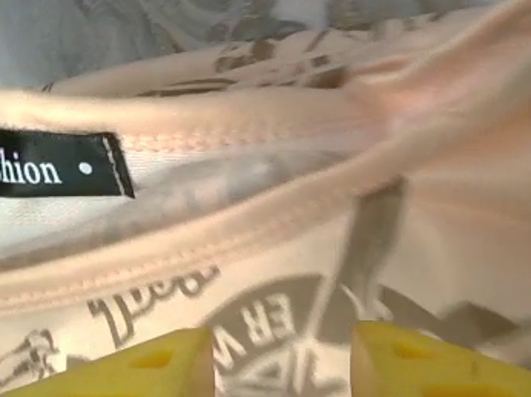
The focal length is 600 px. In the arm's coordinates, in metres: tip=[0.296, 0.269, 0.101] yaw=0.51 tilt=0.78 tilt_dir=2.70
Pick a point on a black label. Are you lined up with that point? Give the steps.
Black label: at (56, 161)
Spot straight below the gripper: (374, 320)
Gap right in the image ~ -0.066 m
Gap up in the image ~ 0.036 m
Image right, in the arm's axes = (cos(yaw), sin(yaw)) = (cos(0.51), sin(0.51)) = (0.873, 0.488)
Image up, in the arm's axes = (-sin(yaw), cos(yaw)) = (-0.488, 0.873)
Move = gap right * image right + gap up * image up = -0.066 * (0.873, 0.488) + 0.036 * (-0.488, 0.873) = (-0.075, -0.001) m
New position = tip + move = (0.296, 0.269) + (-0.075, -0.001) = (0.221, 0.268) m
Distance to move = sqrt((-0.075)**2 + (-0.001)**2) = 0.075 m
Lined up (within 0.02 m)? 0.075 >= 0.02, so no
